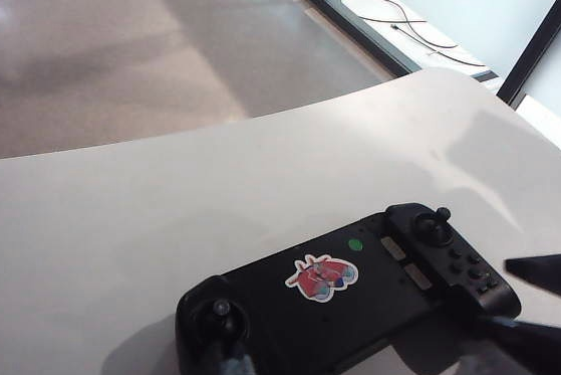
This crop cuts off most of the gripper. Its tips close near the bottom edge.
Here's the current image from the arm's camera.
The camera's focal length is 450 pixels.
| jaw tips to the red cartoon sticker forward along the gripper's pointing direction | 0.163 metres |
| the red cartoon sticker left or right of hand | right |
